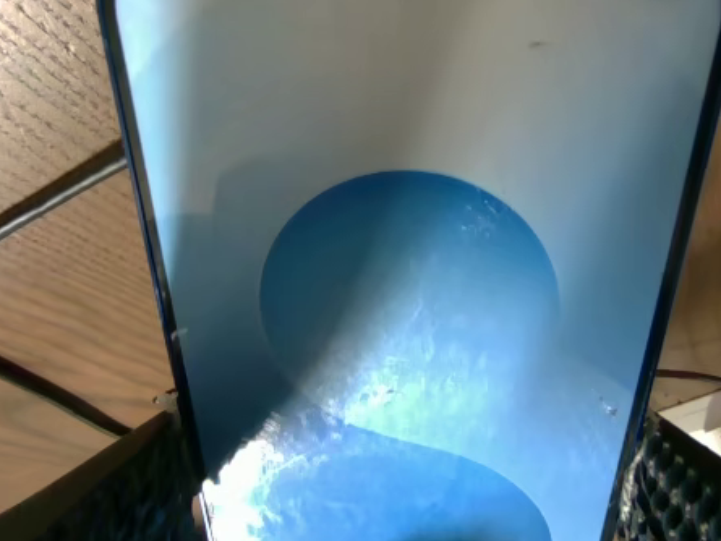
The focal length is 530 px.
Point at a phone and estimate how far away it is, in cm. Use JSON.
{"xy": [418, 128], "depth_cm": 6.4}
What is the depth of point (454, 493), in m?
0.089
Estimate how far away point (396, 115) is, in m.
0.064
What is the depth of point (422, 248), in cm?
7.1
